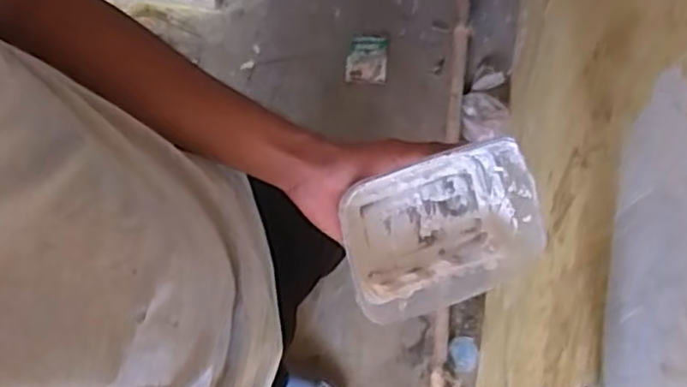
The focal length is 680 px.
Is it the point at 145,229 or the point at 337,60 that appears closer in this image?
the point at 145,229

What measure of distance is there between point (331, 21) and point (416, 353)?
796mm

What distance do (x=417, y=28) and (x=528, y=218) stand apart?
1.09 m

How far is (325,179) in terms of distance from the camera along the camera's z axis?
55.6 cm

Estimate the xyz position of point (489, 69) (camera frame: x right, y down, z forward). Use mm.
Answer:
(336, -285, 1575)

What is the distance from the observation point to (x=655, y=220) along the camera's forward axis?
0.57 meters

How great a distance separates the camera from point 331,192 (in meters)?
0.56

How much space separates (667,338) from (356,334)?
3.129 feet

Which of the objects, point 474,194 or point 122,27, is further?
point 474,194

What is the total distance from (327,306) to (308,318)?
47 millimetres

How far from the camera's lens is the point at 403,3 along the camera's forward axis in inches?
63.48

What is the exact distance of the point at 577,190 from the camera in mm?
844

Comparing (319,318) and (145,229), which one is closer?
(145,229)

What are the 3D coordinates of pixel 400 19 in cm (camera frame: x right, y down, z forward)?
(13.3, -40.7, 160.0)

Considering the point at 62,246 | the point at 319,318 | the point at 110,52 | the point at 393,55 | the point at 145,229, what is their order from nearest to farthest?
the point at 62,246 → the point at 145,229 → the point at 110,52 → the point at 319,318 → the point at 393,55

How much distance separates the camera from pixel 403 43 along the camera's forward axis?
160.8 cm

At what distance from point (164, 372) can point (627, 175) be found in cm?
46.5

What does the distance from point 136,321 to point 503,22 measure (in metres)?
1.44

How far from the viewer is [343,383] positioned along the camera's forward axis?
141.2 centimetres

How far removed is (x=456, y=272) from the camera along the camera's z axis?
0.59 m

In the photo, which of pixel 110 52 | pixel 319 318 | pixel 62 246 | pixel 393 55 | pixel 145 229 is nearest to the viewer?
pixel 62 246

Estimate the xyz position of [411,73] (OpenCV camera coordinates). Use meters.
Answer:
(0.159, -0.281, 1.597)

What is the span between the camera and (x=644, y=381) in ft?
1.78
